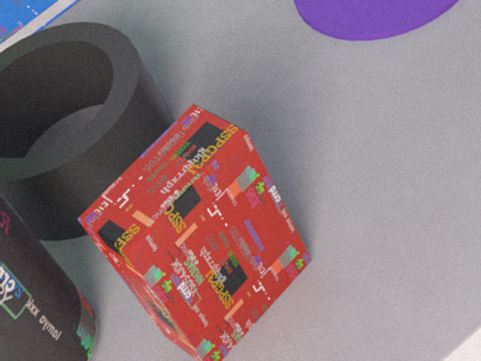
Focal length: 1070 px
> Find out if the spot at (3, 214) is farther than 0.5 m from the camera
no
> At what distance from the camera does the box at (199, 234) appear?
0.406 m
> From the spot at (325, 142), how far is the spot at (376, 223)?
0.057 m
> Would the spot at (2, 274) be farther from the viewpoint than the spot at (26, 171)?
no
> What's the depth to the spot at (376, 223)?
0.465 m
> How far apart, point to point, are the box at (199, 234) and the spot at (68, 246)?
0.132 m
